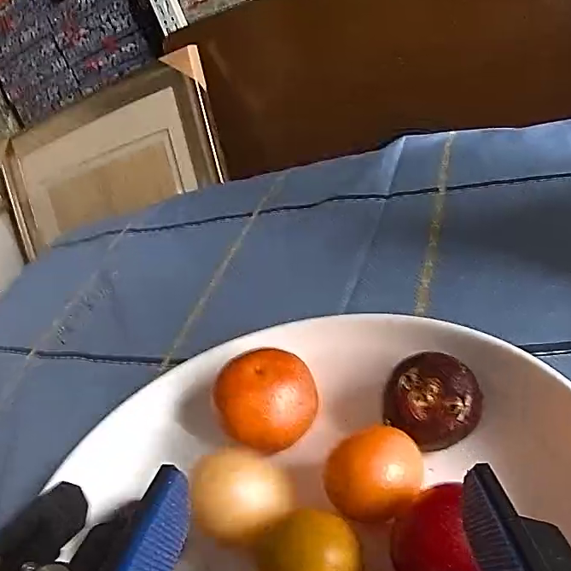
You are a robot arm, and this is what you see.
Query: Which direction would be a mistaken instruction for sliding from the pale yellow-orange fruit near column 241, row 496 over to the dark fruit near column 434, row 400 in this image, right or left?
Result: Left
Query: In a mirrored copy of this image, which would be further right, the dark fruit near column 434, row 400 or the pale yellow-orange fruit near column 241, row 496?
Result: The pale yellow-orange fruit
Query: Were the photo printed and hung upside down on a wall, which of the pale yellow-orange fruit near column 241, row 496 or the orange mandarin near column 265, row 397 would be seen nearer the ceiling?
Result: The pale yellow-orange fruit
Query: Picture a shutter sliding up over the image from the bottom. Which gets covered first: the orange mandarin near column 265, row 397 or the pale yellow-orange fruit near column 241, row 496?
Result: The pale yellow-orange fruit
